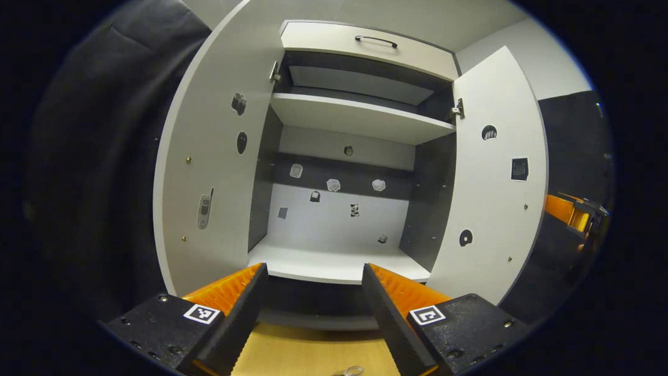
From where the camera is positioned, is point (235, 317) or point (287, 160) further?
point (287, 160)

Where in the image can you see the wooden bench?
[294,362]

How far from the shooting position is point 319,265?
0.44 meters

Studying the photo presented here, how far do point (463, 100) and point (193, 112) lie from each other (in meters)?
0.53

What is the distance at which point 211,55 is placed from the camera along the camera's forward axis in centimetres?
12.8

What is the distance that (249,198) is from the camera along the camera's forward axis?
1.172 feet

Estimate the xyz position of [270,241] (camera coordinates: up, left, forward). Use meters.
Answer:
(-0.187, 0.189, 0.561)

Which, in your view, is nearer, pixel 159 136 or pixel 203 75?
pixel 203 75

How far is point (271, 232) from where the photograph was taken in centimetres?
62.4

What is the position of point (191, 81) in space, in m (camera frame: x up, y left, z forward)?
(0.111, 0.129, 0.119)

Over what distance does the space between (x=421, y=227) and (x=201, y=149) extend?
562 millimetres

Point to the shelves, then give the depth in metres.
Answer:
[333, 263], 0.463 metres

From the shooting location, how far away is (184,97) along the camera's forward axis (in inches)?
4.73

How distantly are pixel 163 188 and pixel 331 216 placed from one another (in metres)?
0.54

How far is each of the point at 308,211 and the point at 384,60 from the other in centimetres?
54.5

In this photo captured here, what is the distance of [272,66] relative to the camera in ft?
1.04

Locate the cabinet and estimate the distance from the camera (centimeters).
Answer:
(348,140), 62.9 centimeters

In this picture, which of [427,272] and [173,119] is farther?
[427,272]

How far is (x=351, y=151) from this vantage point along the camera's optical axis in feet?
2.07

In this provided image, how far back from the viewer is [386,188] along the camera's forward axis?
2.107 ft
